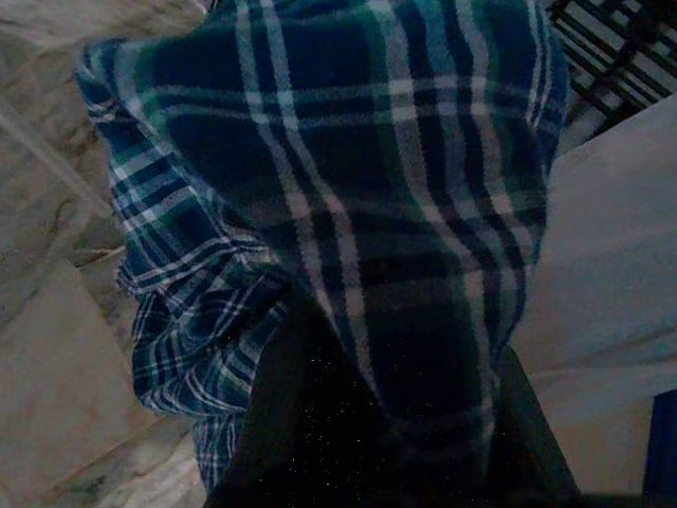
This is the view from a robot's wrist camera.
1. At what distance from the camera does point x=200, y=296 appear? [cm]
11 cm.
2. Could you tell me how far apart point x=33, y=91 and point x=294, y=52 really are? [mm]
1105 mm.
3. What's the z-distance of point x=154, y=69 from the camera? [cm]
6 cm.
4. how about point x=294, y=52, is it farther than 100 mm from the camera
No.
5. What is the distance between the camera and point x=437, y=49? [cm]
6 cm.
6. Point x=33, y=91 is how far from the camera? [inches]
36 in.
